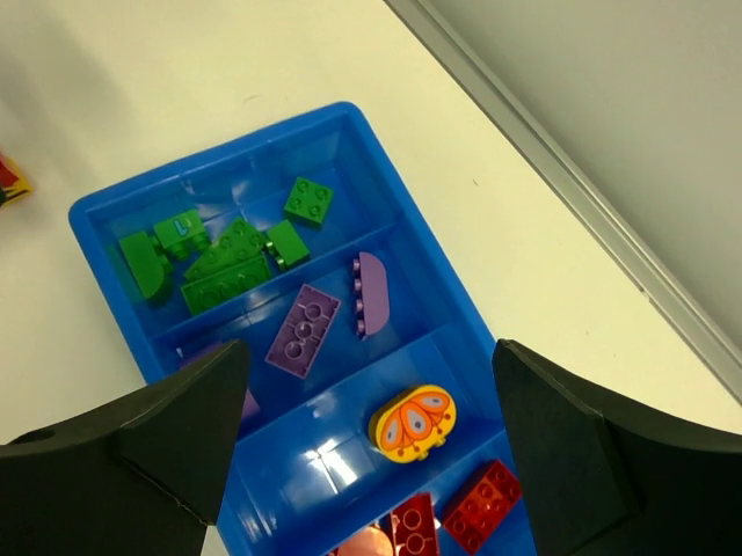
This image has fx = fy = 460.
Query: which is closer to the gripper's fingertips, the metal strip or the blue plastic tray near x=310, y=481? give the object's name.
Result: the blue plastic tray
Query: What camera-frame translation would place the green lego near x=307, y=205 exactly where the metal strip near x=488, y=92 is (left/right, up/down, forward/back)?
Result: right by 16.6cm; up by 13.2cm; forward by 9.7cm
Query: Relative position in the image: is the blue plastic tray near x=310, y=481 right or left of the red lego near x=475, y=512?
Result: left
